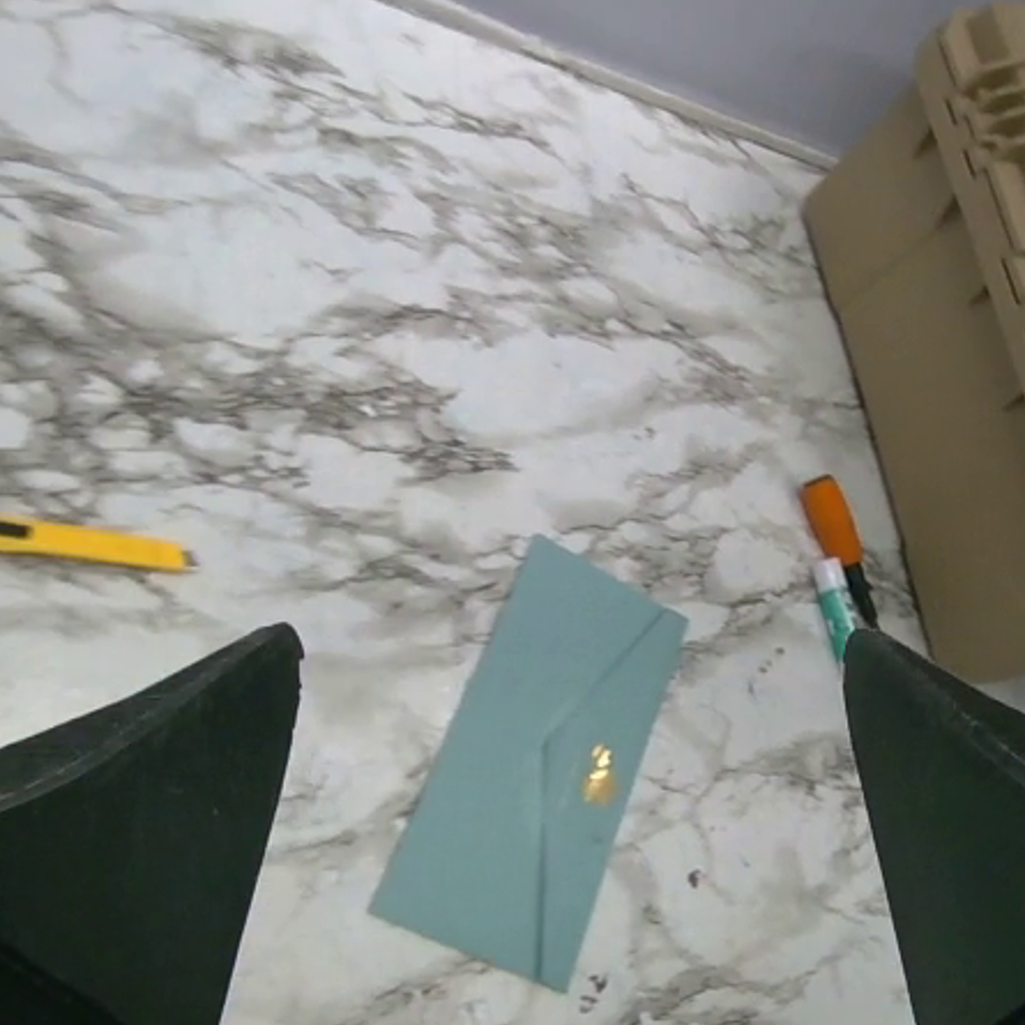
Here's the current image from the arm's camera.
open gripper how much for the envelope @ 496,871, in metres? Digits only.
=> 0.108
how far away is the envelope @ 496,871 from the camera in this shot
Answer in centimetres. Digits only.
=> 45.9
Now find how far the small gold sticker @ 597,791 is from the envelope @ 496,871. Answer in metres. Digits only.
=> 0.072
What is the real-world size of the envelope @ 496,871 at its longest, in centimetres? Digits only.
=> 22.0
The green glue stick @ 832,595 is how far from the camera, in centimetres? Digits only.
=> 61.8
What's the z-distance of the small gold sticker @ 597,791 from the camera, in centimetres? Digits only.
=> 50.0
